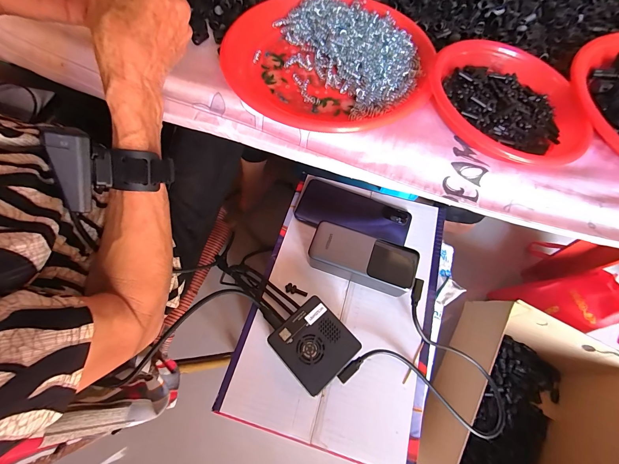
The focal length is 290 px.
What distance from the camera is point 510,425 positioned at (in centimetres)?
59.4

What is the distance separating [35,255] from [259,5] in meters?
0.35

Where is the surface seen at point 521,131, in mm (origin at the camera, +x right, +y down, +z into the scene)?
(209, -100, 289)

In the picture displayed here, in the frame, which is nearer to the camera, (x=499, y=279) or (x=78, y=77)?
(x=78, y=77)

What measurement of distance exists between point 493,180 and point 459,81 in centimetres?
11.8

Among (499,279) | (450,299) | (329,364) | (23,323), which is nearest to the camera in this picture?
(23,323)

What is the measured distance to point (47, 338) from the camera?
178 millimetres

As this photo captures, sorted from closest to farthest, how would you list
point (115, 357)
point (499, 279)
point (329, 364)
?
point (115, 357), point (329, 364), point (499, 279)

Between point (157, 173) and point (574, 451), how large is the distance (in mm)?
880

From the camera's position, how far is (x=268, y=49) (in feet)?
1.14

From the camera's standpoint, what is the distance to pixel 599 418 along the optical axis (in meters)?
0.57

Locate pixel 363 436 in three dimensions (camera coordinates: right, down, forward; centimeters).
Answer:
(5.8, 22.2, 31.7)

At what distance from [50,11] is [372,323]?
48.2 cm

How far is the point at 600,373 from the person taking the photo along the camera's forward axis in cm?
59.3

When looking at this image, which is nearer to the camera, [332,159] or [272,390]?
[332,159]

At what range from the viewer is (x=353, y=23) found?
332 mm

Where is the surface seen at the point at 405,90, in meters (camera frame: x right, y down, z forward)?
(0.100, -0.148, 0.306)

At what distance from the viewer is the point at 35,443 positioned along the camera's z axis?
8.94 inches

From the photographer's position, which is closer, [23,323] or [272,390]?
[23,323]

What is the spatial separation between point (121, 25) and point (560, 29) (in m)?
0.48

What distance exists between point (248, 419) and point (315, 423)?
2.89 inches

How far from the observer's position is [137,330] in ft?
0.90

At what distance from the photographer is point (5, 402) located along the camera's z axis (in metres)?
0.15
